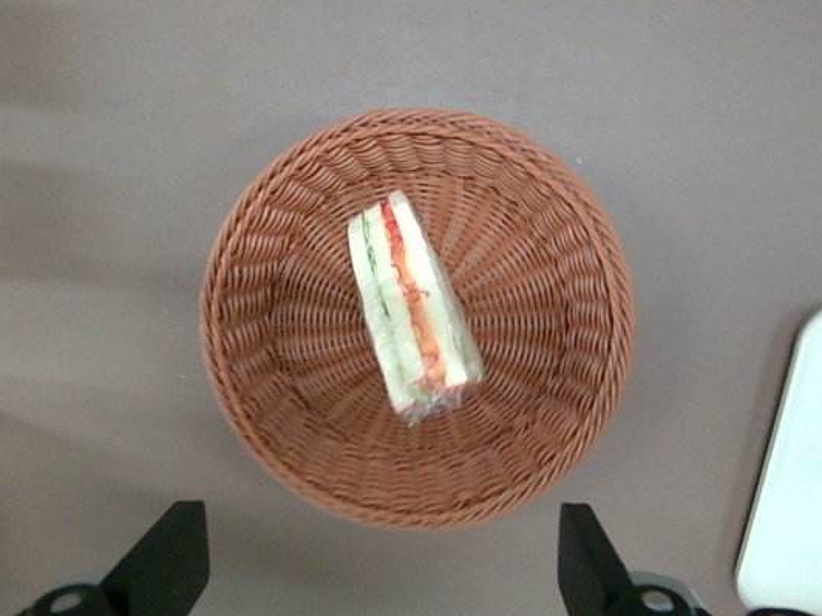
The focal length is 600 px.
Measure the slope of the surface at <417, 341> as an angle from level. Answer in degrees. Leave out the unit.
39
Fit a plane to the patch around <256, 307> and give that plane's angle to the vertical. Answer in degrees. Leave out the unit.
29
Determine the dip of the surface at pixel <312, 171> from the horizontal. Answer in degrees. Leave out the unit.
62
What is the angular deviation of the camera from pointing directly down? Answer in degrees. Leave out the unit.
11
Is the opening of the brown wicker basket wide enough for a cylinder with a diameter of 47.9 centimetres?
No.
